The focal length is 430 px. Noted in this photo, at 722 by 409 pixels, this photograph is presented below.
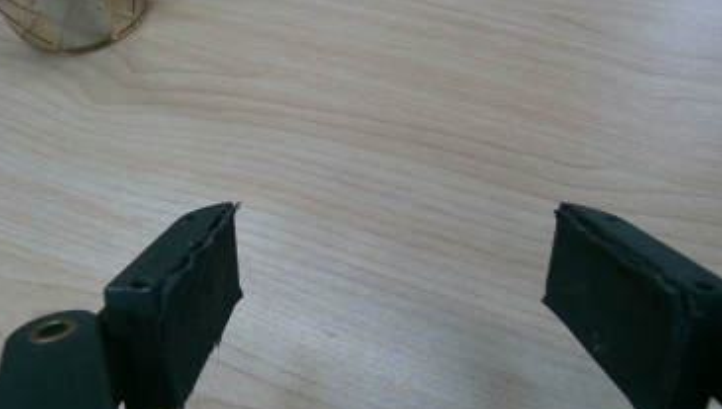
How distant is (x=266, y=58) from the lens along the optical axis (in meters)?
0.214

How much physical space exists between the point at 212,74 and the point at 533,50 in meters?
0.157

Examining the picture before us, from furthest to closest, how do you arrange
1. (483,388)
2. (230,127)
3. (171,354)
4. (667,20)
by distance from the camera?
1. (667,20)
2. (230,127)
3. (483,388)
4. (171,354)

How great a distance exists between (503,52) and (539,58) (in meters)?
0.017

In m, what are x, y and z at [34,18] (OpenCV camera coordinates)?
(-0.161, -0.092, 0.207)

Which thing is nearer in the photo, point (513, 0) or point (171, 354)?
point (171, 354)

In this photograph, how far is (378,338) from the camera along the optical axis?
0.134 meters

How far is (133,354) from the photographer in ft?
0.208

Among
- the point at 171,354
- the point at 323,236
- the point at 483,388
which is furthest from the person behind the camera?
the point at 323,236

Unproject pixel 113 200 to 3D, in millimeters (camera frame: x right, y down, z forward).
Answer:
(-99, -2, 170)

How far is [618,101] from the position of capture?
185mm

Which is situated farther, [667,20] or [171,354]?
[667,20]

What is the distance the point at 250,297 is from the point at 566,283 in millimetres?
98

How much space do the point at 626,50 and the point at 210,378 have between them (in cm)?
22.4

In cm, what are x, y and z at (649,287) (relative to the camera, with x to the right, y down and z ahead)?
(4.6, 1.3, 6.8)

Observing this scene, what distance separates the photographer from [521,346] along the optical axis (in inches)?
5.14

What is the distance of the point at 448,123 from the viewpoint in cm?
18.3

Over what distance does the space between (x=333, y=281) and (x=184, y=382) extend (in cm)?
7.8

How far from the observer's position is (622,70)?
0.195 metres

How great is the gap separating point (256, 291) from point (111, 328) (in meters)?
0.084

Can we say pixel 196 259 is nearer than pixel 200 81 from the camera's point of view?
Yes

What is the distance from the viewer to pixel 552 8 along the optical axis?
22.4 cm

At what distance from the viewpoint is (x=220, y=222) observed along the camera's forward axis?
8.7 cm
